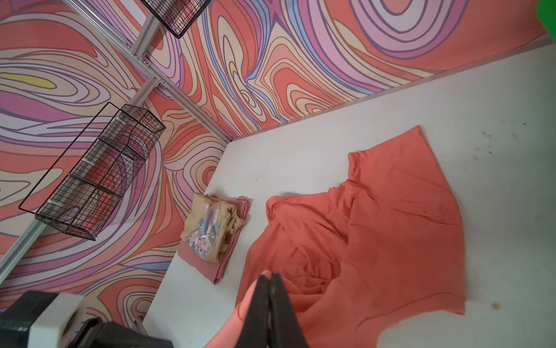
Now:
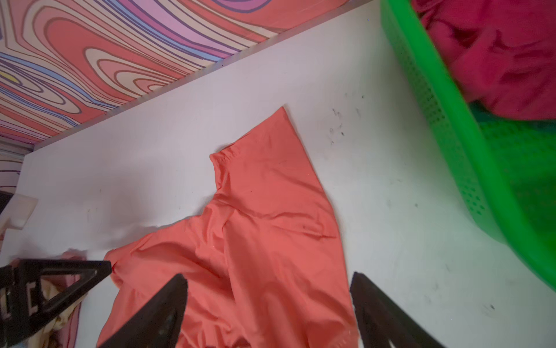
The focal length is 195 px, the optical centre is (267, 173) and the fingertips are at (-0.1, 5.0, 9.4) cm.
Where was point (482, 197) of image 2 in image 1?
out of view
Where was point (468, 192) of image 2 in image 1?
out of view
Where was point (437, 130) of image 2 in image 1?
out of view
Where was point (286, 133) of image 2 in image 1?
[418, 145]
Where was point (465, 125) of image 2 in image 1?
out of view
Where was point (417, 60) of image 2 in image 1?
out of view
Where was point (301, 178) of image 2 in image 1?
[428, 178]
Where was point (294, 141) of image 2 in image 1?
[425, 151]
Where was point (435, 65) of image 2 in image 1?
out of view
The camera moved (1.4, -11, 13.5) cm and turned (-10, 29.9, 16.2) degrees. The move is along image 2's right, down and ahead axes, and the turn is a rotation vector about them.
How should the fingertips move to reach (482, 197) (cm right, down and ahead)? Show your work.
Match in image 1: out of view, so can't triangulate
Depth by eye ≈ 13.9 cm
Right of the camera = (x - centre x) * depth / focal length = (482 - 267) * 13.9 / 195 = 15.3 cm
Down from the camera = (y - centre y) * depth / focal length = (197 - 173) * 13.9 / 195 = 1.7 cm
Offset = (right, down, depth) - fingertips = (15.3, 1.7, 13.9) - (-0.1, 5.0, 9.4) = (15.4, -3.3, 4.5) cm
Between the fingers? no
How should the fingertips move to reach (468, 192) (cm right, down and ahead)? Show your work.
Match in image 1: out of view, so can't triangulate
Depth by eye ≈ 17.5 cm
Right of the camera ≈ 18.2 cm
Down from the camera ≈ 1.6 cm
Offset = (right, down, depth) - fingertips = (18.2, 1.6, 17.5) - (-0.1, 5.0, 9.4) = (18.3, -3.4, 8.1) cm
Between the fingers? no
